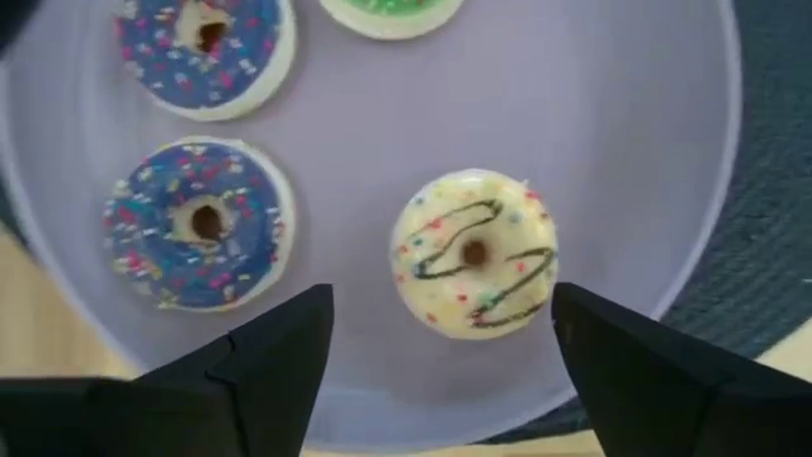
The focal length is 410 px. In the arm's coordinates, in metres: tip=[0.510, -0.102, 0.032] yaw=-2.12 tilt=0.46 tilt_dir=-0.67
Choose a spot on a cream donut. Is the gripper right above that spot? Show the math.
Cream donut: pixel (476, 251)
Going straight down, the gripper lands at: (445, 304)
Gap right in the image ≈ 0.009 m
Gap up in the image ≈ 0.014 m
Image right, in the arm's axes = (cos(yaw), sin(yaw)) = (cos(-2.12), sin(-2.12)) = (-0.522, -0.853)
Image up, in the arm's axes = (-sin(yaw), cos(yaw)) = (0.853, -0.522)
Move = gap right × image right + gap up × image up = 0.009 × (-0.522, -0.853) + 0.014 × (0.853, -0.522) = (0.007, -0.015) m
Target = tip + move = (0.510, -0.102) + (0.007, -0.015) = (0.517, -0.117) m
Distance to move = √(0.007² + (-0.015)²) = 0.017 m
Lined up (within 0.02 m)? 0.017 < 0.02, so yes
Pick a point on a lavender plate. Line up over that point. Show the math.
Lavender plate: pixel (635, 191)
Going straight down, the gripper lands at: (445, 304)
Gap right in the image ≈ 0.058 m
Gap up in the image ≈ 0.032 m
Image right, in the arm's axes = (cos(yaw), sin(yaw)) = (cos(-2.12), sin(-2.12)) = (-0.522, -0.853)
Image up, in the arm's axes = (-sin(yaw), cos(yaw)) = (0.853, -0.522)
Move = gap right × image right + gap up × image up = 0.058 × (-0.522, -0.853) + 0.032 × (0.853, -0.522) = (-0.003, -0.066) m
Target = tip + move = (0.510, -0.102) + (-0.003, -0.066) = (0.507, -0.168) m
Distance to move = √((-0.003)² + (-0.066)²) = 0.066 m
Lined up before moving (within 0.02 m)? 0.066 ≥ 0.02, so no
